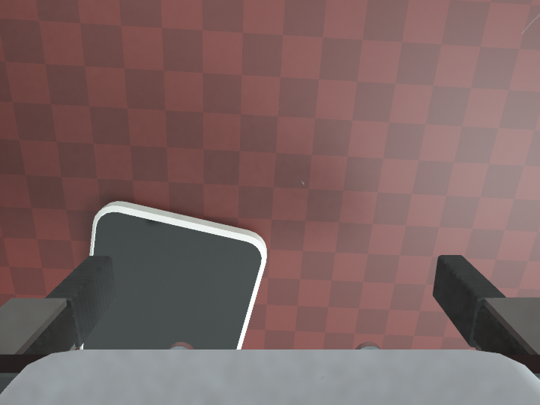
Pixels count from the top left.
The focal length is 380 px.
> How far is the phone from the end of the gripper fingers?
The Euclidean distance from the gripper fingertips to the phone is 5.4 cm.
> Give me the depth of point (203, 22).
The scene depth at point (203, 22) is 13.2 cm.
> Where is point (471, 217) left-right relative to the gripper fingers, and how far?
The TCP must translate sideways to align with point (471, 217), by 8.2 cm right.
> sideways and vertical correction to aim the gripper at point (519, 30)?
In the plane perpendicular to the gripper's axis, the tool must move to align with point (519, 30) by 8.5 cm right and 7.7 cm up.
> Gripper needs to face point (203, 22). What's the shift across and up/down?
To center point (203, 22) on the tool axis, the gripper moves 2.5 cm left and 7.9 cm up.
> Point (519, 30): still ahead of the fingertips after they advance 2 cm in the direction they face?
yes
